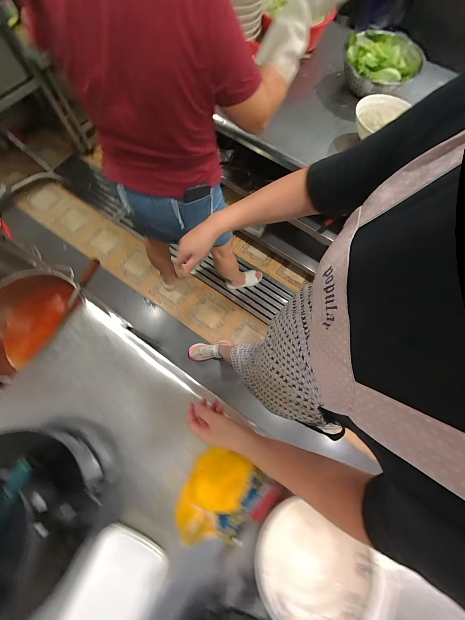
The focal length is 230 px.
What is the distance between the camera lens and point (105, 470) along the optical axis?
53.6 centimetres

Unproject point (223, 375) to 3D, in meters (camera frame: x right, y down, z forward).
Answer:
(-0.053, 0.380, 1.350)

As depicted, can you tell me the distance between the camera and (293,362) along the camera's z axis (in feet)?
1.329

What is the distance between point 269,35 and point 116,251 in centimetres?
138.1

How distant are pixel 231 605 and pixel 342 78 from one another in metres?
1.618

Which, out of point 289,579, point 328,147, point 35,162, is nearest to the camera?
point 289,579

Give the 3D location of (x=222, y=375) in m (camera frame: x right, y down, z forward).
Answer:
(-0.059, 0.379, 1.348)

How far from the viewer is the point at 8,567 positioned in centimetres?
39.7

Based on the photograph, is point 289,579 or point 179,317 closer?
point 289,579

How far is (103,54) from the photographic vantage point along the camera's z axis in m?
0.428

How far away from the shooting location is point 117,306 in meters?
1.371

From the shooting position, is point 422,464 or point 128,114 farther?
point 128,114

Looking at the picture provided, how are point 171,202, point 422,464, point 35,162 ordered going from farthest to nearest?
point 35,162
point 171,202
point 422,464

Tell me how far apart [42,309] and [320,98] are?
133.2cm

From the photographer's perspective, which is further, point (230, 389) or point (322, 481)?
point (230, 389)

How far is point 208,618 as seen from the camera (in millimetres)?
464

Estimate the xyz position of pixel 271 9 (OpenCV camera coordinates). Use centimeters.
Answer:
(13.8, -106.2, 82.5)

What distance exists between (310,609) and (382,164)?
761 mm

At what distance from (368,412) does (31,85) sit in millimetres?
2097

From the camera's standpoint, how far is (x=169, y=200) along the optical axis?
2.295 feet

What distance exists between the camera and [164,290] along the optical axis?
1.443 meters

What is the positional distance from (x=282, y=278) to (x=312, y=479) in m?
1.264

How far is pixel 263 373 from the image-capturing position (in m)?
0.555
